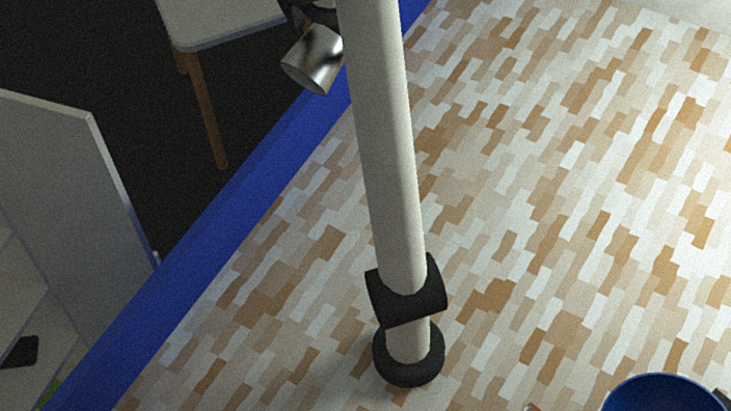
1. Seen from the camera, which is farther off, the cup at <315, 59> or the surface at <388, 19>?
The cup at <315, 59>.
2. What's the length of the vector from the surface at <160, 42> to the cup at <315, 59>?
~1.72 m.
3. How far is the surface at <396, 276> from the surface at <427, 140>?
~0.48 m.
